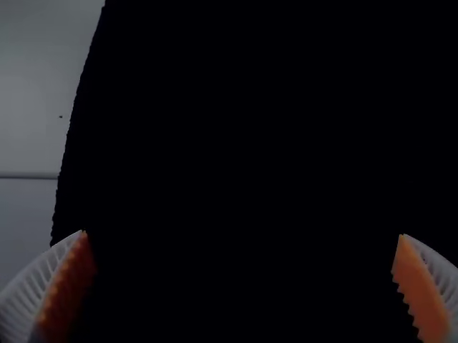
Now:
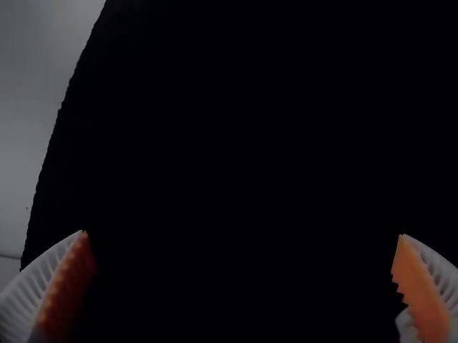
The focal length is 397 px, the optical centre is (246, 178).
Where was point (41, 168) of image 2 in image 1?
[80, 71]
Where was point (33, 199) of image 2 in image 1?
[72, 105]
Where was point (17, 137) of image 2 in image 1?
[47, 40]
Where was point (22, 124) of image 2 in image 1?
[53, 27]
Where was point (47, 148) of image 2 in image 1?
[88, 48]
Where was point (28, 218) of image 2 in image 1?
[66, 128]
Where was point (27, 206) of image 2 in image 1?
[64, 115]
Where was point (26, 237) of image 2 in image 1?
[63, 151]
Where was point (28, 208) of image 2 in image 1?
[65, 116]
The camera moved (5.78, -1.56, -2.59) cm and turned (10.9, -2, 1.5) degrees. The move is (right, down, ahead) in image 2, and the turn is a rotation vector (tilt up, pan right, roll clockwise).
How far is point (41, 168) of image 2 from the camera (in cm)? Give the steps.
Same point in image 1: (80, 71)
Lens distortion: too large to triangulate
Estimated depth: about 27.1 cm
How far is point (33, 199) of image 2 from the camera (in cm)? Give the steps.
Same point in image 1: (72, 105)
Lens distortion: too large to triangulate
Estimated depth: about 25.3 cm
